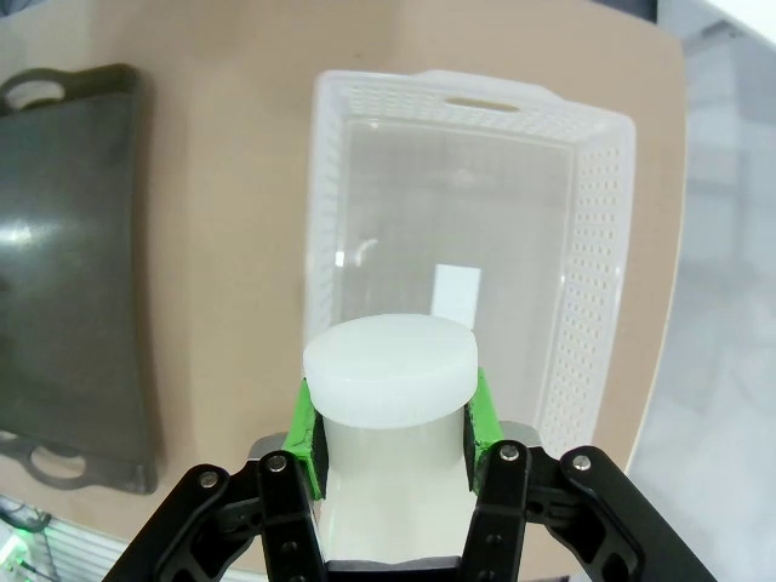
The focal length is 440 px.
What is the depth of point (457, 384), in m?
0.12
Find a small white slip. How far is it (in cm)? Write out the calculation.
Pixel: (457, 295)
Edges: (433, 293), (478, 299)
Span in pixels = sqrt((478 - 433)^2 + (299 - 293)^2) = 45 px
Actual span: about 3.6 cm
Depth = focal length * actual span / span in pixels = 440 * 3.6 / 45 = 35.2 cm
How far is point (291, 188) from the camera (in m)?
0.32
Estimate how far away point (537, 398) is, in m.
0.37
